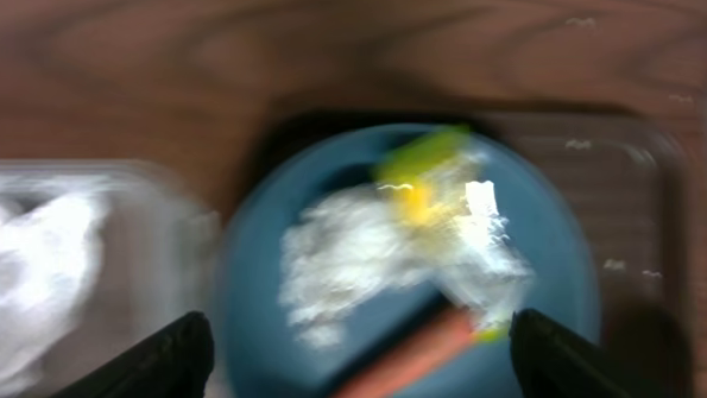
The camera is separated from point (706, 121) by 27.6 cm.
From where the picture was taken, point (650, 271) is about 26.8 cm away.
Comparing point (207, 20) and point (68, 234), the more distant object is point (207, 20).
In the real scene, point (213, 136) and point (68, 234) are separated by 9.4 cm, point to point.
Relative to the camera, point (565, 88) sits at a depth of 26.7 cm.
